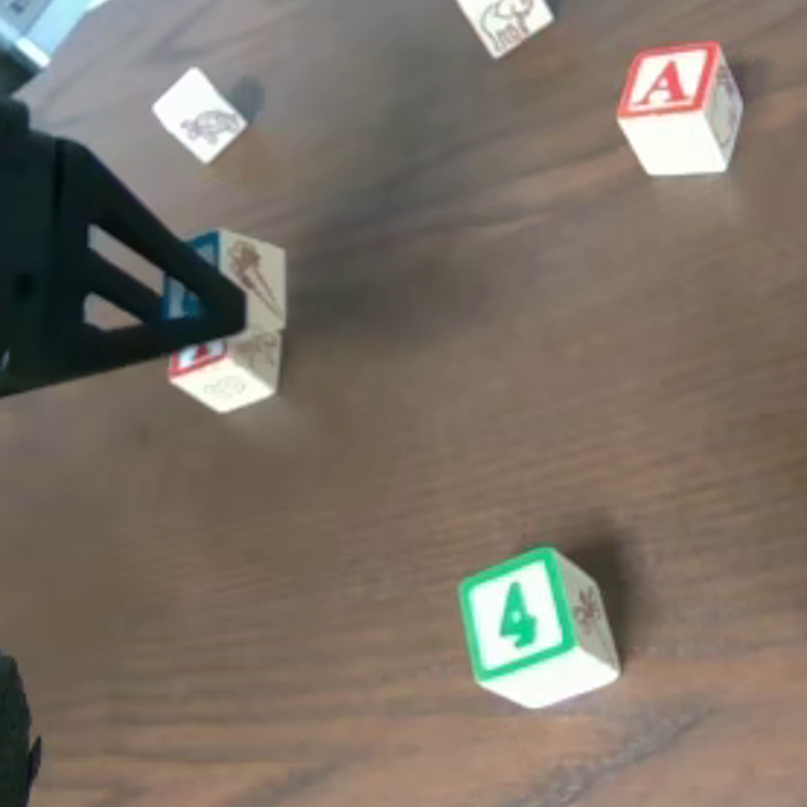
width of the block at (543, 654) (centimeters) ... 4
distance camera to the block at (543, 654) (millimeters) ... 237
